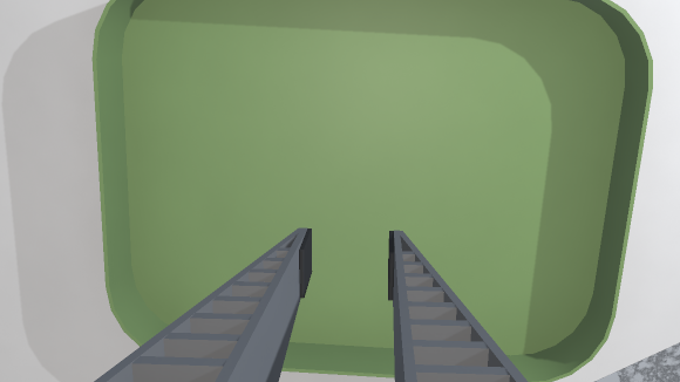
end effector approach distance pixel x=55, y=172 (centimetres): 12.1
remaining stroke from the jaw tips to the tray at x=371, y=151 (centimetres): 11.7
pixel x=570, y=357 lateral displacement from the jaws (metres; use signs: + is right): 0.123
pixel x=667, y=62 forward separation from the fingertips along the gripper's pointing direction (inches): 4.7
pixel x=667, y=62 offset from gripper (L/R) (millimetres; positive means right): 171
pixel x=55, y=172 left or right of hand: left
